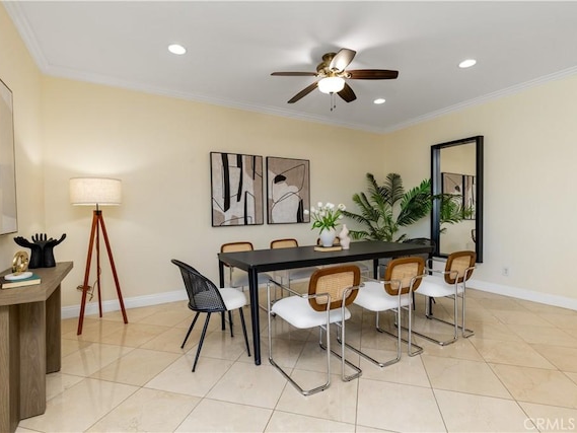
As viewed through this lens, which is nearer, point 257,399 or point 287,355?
point 257,399

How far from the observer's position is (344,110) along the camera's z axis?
459 centimetres

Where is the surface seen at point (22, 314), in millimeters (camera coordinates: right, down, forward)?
(-1509, 558, 1694)

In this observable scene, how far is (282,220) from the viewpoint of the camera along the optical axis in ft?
15.0

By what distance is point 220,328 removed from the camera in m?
3.00

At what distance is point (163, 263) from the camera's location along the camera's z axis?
3766 mm

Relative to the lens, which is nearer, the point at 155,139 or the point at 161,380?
the point at 161,380

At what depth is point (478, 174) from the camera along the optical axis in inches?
164

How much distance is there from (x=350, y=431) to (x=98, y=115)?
383cm

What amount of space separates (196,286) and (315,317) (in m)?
0.94

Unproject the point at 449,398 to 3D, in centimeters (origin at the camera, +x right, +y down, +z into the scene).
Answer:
(99, 112, 183)

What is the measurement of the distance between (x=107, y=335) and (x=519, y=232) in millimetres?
4864

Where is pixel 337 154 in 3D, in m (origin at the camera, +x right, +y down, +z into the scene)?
(0.84, -1.07, 5.16)

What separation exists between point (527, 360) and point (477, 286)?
217cm

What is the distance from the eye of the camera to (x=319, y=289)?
1922 mm

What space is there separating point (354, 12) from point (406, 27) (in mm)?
526

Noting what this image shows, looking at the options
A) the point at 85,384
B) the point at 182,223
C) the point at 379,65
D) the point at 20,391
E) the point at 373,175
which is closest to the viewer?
the point at 20,391

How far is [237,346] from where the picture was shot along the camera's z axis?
2.59m

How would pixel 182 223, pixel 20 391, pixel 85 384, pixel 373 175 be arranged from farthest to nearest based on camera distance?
pixel 373 175
pixel 182 223
pixel 85 384
pixel 20 391

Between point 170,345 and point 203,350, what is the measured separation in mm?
324

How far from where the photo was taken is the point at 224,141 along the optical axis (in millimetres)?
4130

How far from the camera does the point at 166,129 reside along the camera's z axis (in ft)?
12.3
